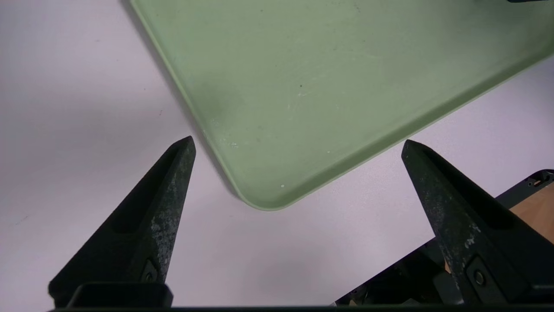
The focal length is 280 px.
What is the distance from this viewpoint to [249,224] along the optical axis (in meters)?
0.256

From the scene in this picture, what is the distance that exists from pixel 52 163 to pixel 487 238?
25.5 centimetres

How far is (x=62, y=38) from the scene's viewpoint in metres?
0.186

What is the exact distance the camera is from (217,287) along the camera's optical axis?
263 millimetres

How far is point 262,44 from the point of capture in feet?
0.719

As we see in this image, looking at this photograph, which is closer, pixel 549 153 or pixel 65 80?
pixel 65 80

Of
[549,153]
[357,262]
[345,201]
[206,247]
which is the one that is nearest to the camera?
[206,247]

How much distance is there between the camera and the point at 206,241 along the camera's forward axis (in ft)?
0.816

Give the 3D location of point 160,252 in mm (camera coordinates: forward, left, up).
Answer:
(85, 36, -29)

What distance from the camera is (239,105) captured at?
0.741 ft

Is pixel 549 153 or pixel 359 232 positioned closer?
pixel 359 232

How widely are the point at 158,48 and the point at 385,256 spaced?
302 mm

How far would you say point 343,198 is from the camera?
277mm

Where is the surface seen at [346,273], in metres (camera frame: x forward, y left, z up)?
(0.302, -0.076, -0.126)

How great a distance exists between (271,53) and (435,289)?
375 mm

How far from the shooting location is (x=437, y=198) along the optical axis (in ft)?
0.314

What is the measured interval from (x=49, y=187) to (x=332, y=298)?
28.3 cm
